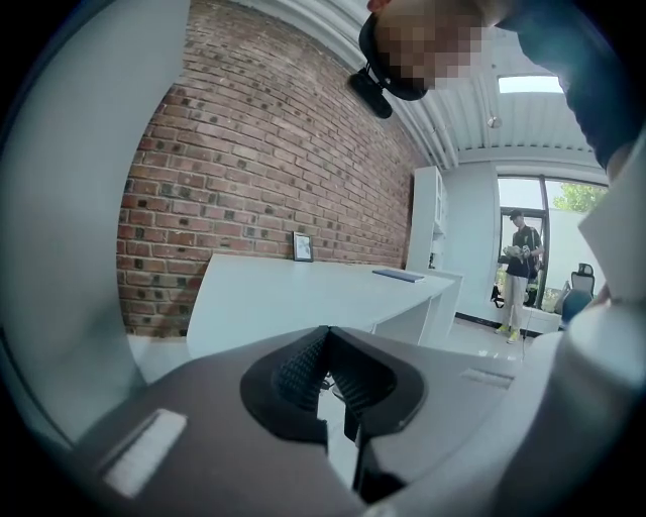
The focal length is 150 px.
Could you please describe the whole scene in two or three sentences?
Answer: A gripper with dark jaws is in the foreground of a bright room, facing a white desk set against a brick wall. A small framed item and a flat dark object rest on the desk, and a person wearing dark headgear leans in from the top right. Another person stands near a window in the background.
dist the red brick wall at pixel (253, 150) to pixel (399, 143), in meters? Round it.
Answer: roughly 1.53 m
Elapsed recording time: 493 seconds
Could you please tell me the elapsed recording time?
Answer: 493 seconds
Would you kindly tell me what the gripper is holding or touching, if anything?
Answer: The gripper does not appear to be holding or touching anything.
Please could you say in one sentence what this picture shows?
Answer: It shows a wide-angle view from a gripper in a bright indoor room with white furniture, a brick wall and two people.
